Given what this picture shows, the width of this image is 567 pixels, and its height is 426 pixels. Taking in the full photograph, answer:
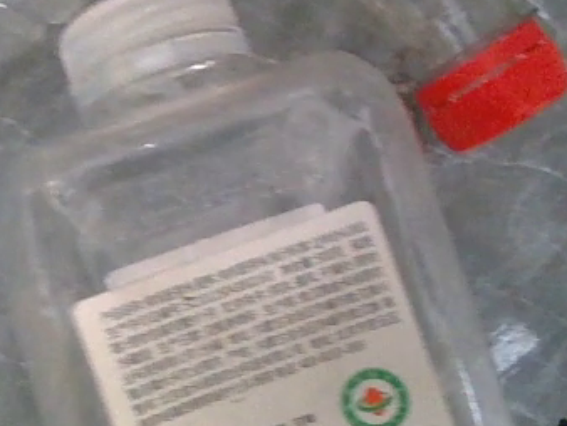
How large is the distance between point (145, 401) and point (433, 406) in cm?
5.4

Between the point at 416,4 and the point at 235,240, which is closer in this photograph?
the point at 235,240

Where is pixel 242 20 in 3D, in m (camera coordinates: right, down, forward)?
(-0.011, -0.052, 0.177)

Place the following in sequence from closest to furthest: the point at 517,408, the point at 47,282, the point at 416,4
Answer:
the point at 47,282 < the point at 416,4 < the point at 517,408

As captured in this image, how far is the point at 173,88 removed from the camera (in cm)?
13.0

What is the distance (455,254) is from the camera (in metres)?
0.183

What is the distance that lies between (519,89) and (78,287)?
9.9 centimetres

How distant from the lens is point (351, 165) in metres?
0.130

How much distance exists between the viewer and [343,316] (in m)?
0.125

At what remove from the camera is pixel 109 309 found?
121 mm

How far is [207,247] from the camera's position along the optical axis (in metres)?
0.125

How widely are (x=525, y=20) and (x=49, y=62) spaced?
116 millimetres

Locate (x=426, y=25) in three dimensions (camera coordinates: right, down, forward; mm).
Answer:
(32, -42, 153)

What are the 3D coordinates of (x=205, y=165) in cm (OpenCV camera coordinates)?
(-1.5, -0.9, 12.8)

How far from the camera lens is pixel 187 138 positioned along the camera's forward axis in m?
0.129

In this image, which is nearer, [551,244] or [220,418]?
[220,418]

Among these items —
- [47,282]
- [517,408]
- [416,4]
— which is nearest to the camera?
[47,282]

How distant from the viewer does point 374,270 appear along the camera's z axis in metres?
0.126

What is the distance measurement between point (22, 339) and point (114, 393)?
0.060 meters

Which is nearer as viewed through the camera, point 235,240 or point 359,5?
point 235,240

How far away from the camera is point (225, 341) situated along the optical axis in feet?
0.404

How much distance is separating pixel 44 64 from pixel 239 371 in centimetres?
10.0

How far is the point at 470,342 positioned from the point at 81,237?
4.36 inches
